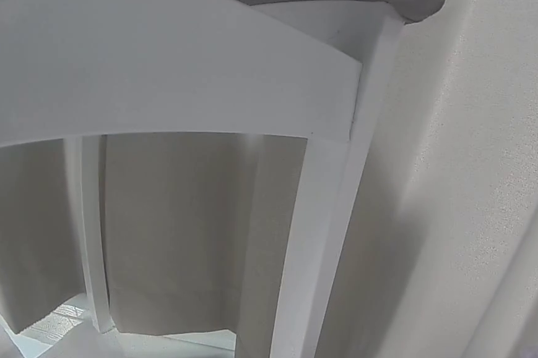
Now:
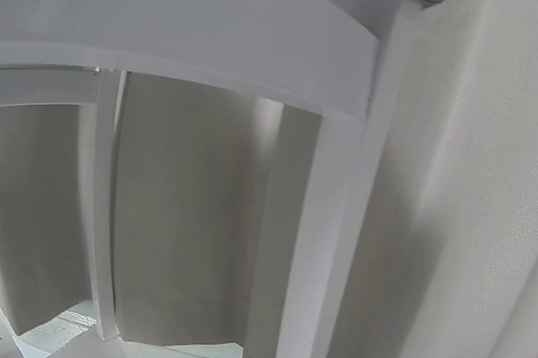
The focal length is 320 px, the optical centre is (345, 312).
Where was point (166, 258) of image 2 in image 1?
[159, 252]
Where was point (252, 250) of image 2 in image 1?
[242, 240]
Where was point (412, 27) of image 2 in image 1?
[395, 44]
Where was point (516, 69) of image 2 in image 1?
[498, 66]
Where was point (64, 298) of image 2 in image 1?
[58, 294]
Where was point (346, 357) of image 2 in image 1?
[335, 343]
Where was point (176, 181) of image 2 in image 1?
[165, 177]
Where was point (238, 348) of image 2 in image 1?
[231, 334]
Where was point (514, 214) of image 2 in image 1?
[492, 208]
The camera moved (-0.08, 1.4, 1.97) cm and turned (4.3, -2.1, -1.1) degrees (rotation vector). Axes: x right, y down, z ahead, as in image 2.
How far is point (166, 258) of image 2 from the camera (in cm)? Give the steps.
Same point in image 1: (159, 252)
Lens distortion: too large to triangulate
Estimated depth ≈ 36.3 cm
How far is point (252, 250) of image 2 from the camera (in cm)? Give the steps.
Same point in image 1: (242, 240)
Lens distortion: small
Without the rotation = (242, 240) rotated by (-4.3, 2.1, 1.1) degrees = (257, 264)
Shift in y = 264 - 250 = 14 px
Pixels from centre = 264 - 312 = -48 px
Depth = (focal length × move down - pixels from centre × move ahead) / shift = (320 × 1.4 - (-48) × 1.97) / 14 = (448 - (-94.56)) / 14 = 542.56 / 14 = 38.8 cm
